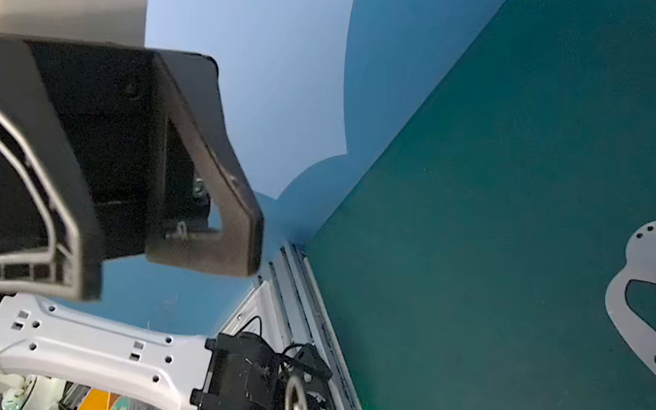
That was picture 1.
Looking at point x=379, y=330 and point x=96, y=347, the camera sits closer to point x=96, y=347.
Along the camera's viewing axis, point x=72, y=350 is 42.5 cm out.
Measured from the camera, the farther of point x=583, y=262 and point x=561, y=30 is point x=561, y=30.
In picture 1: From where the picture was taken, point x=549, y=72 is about 55.2 cm away.
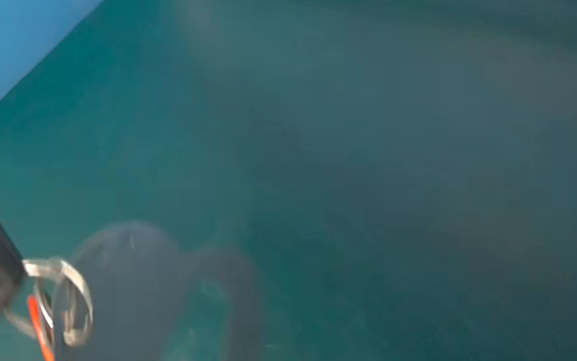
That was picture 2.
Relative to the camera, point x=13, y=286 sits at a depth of 10.5 cm.
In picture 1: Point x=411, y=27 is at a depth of 69.8 cm.
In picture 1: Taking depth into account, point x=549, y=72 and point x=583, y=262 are 22.8 cm apart.
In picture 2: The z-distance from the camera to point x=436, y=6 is 50.6 cm.
